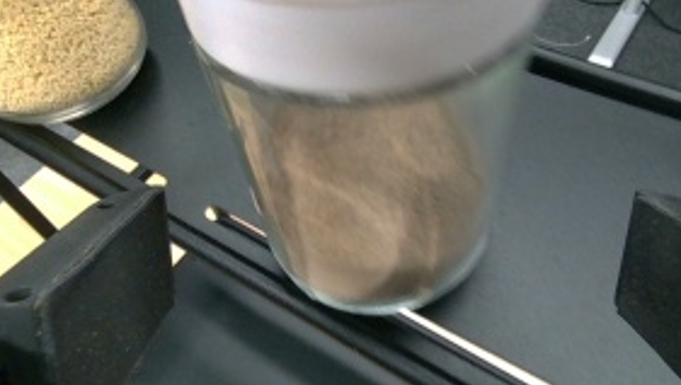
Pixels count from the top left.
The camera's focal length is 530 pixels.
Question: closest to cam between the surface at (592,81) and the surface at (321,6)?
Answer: surface at (321,6)

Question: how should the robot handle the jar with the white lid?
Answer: grip it gently but firmly around its smooth sides and keep it upright so it doesn't slip or spill.

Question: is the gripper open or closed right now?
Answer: it's open, with its two black jaws spread wide apart.

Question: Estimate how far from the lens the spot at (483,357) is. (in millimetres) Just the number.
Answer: 135

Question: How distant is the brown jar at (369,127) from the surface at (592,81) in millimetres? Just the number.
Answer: 131

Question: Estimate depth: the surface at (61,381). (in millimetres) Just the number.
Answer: 66

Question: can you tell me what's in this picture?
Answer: a clear jar with a white lid and brown contents sits between two black gripper jaws on a dark surface, with part of a clear container of tan, grainy stuff at the upper left.

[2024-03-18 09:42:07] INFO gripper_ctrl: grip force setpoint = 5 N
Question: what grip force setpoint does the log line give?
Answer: the log gives a grip force setpoint of 5 N.

